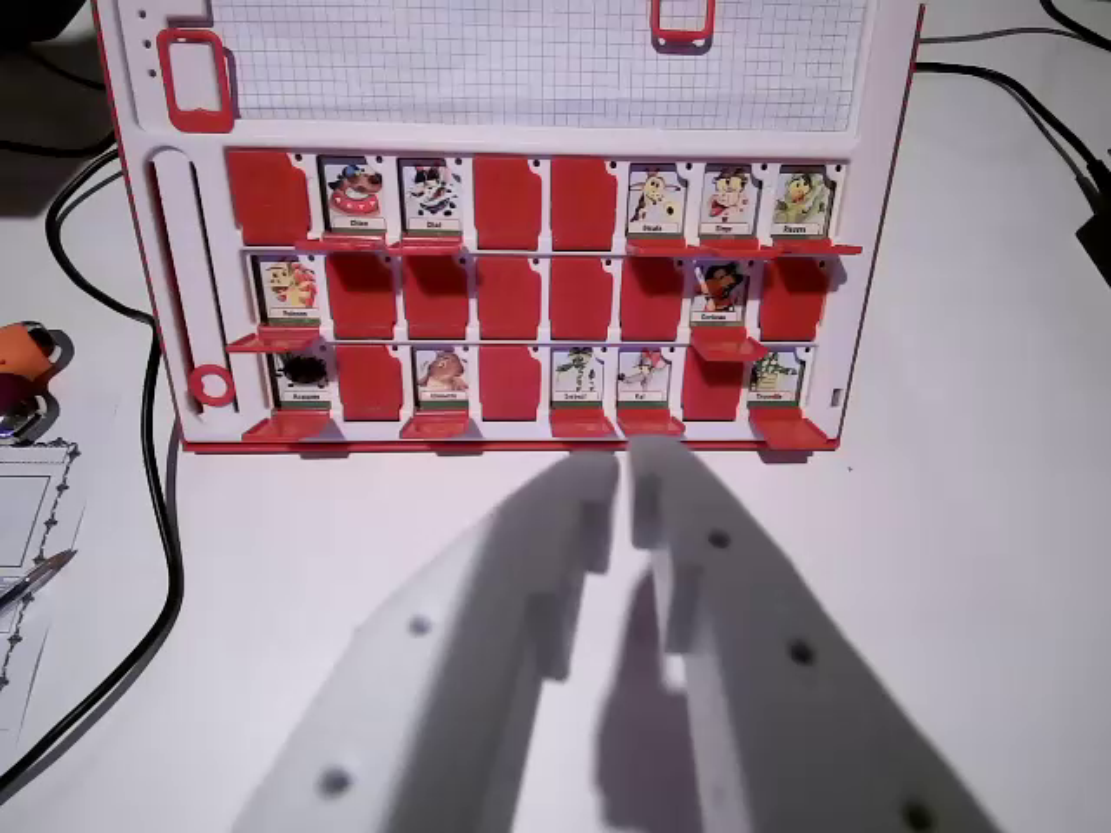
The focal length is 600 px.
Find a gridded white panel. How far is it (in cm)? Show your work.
Pixel: (539, 61)
Opposite edges: (235, 65), (854, 65)
Span in pixels = 854 - 235 = 619 px
Physical span ~ 24.0 cm
Depth = focal length * physical span / span in pixels = 600 * 24.0 / 619 = 23.3 cm
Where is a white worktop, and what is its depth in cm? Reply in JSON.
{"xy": [972, 523], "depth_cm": 28.3}
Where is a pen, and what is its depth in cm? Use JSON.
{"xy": [35, 578], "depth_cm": 25.2}
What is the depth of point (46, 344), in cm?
30.3
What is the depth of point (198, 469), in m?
0.282
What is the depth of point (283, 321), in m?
0.264
